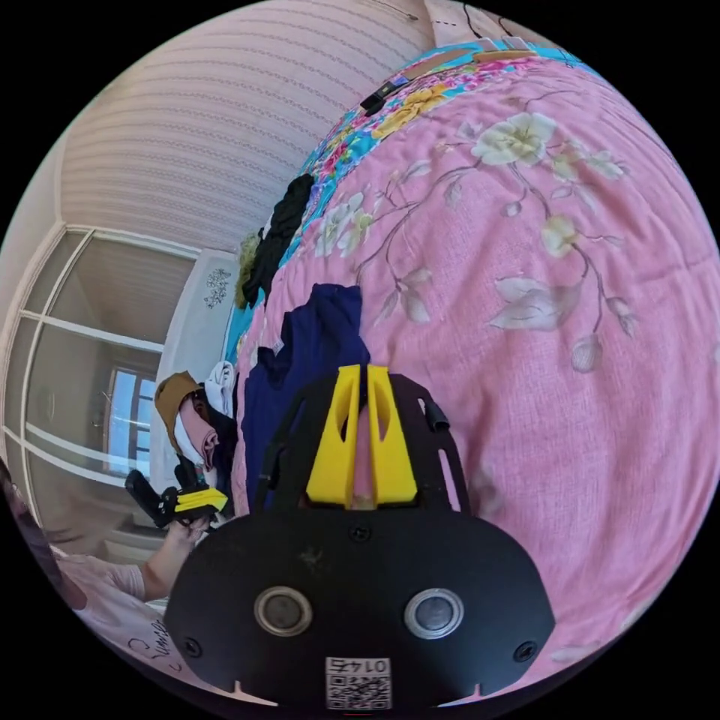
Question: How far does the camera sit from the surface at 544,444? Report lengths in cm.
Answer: 8.2 centimeters

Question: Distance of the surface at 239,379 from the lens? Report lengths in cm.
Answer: 75.7 centimeters

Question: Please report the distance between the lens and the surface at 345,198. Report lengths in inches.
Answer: 12.0 inches

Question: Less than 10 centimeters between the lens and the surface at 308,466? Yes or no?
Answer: Yes

